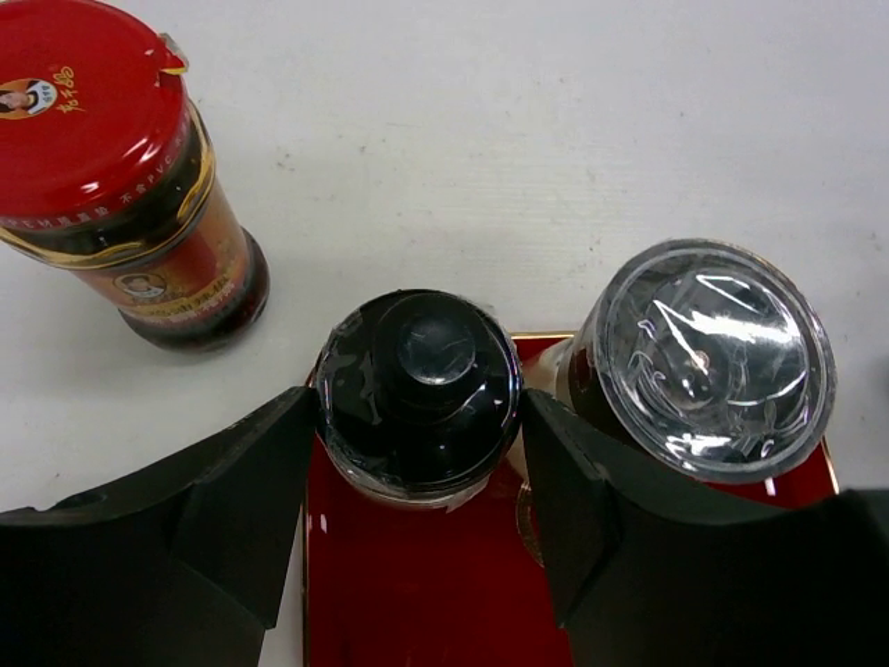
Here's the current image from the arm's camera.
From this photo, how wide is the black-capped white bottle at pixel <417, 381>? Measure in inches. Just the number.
2.0

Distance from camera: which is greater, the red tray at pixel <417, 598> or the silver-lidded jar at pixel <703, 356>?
red tray

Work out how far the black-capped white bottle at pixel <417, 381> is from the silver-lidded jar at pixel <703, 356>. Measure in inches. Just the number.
2.9

